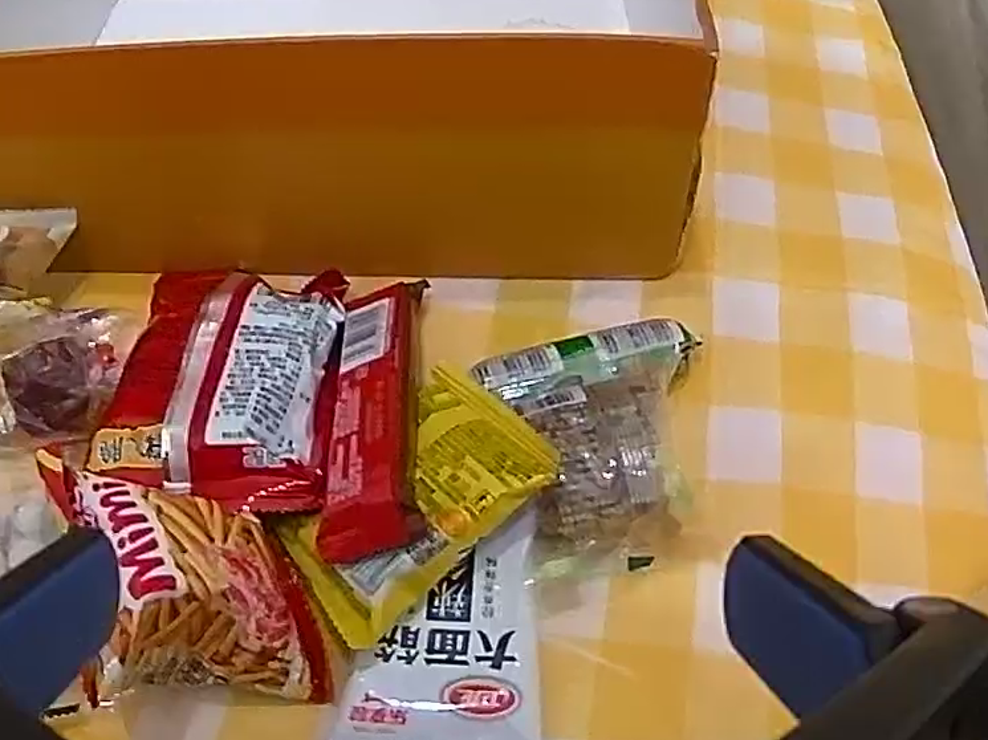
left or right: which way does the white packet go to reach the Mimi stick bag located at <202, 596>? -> left
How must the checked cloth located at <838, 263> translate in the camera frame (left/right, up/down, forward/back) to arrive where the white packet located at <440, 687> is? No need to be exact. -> left: 167 mm / down: 132 mm / back: 108 mm
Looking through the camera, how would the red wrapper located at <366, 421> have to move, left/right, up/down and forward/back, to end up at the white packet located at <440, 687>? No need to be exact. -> right: 23 mm / down: 77 mm / back: 31 mm
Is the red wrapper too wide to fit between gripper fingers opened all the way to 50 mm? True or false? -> false
